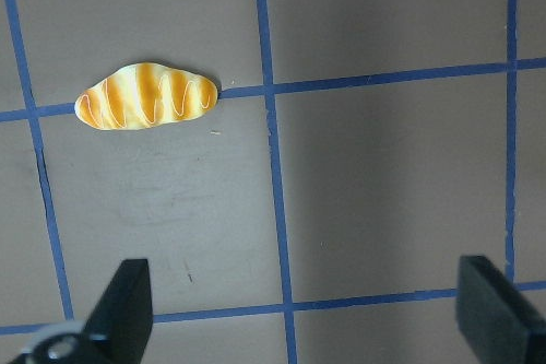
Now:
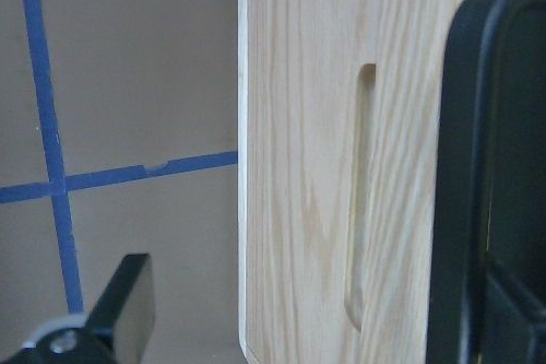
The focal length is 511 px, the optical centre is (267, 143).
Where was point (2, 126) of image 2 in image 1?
[486, 25]
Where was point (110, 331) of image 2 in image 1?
on the gripper
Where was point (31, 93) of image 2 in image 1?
[504, 5]
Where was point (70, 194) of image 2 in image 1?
[518, 71]
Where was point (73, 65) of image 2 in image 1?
out of view
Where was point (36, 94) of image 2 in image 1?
[507, 5]
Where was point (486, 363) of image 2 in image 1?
on the gripper
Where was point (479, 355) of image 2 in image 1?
on the gripper
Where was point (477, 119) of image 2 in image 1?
out of view
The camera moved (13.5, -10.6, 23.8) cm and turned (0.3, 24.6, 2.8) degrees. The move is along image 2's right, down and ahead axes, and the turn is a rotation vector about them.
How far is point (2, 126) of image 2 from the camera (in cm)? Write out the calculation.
Match in image 1: (486, 25)
Lens distortion: small
Corrected for the turn = (486, 25) rotated by (-0.3, -24.6, -2.8) degrees = (249, 32)
Parallax in x = 249 − 2 = 247 px
Pixels from centre = 249 − 267 = -18 px
Depth = (focal length × move right − pixels from centre × move ahead) ÷ parallax = (511 × 13.5 − (-18) × 23.8) ÷ 247 = (6898.5 − (-428.4)) ÷ 247 = 7326.9 ÷ 247 = 29.7 cm
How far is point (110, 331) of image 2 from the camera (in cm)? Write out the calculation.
Match in image 1: it moves with the camera, so can't triangulate
Depth by eye ≈ 10.8 cm
